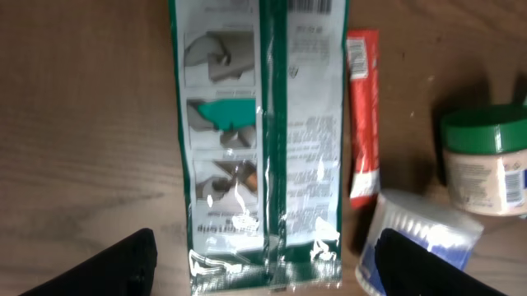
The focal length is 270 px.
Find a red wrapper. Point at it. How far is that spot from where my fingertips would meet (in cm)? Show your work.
Where the fingertips would meet: pixel (262, 242), depth ≈ 9.5 cm
Red wrapper: pixel (363, 38), depth ≈ 22.3 cm
Ahead = object depth − fingertip depth = 22.3 − 9.5 = 12.8 cm
Right of the fingertips ≈ 8.3 cm
Down from the fingertips ≈ -12.6 cm
Total distance = √(ahead² + right² + down²) = √(12.8² + 8.3² + (-12.6)²) = 19.8 cm
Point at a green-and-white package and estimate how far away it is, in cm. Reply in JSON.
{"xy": [258, 48], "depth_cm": 19.5}
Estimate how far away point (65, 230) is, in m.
0.213
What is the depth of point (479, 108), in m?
0.243
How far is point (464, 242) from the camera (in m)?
0.196
